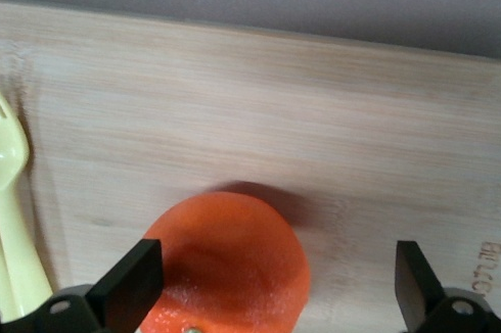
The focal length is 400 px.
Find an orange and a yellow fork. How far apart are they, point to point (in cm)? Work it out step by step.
Orange: pixel (226, 273), depth: about 14.6 cm
Yellow fork: pixel (0, 170), depth: about 19.3 cm
Offset in the image plane: about 12.5 cm
Depth offset = 19.3 - 14.6 = 4.7 cm
Straight-line distance = sqrt(offset in the image plane^2 + depth offset^2) = sqrt(12.5^2 + 4.7^2) = 13.4 cm
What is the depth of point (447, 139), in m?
0.17
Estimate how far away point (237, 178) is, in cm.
19.1
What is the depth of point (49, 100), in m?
0.19
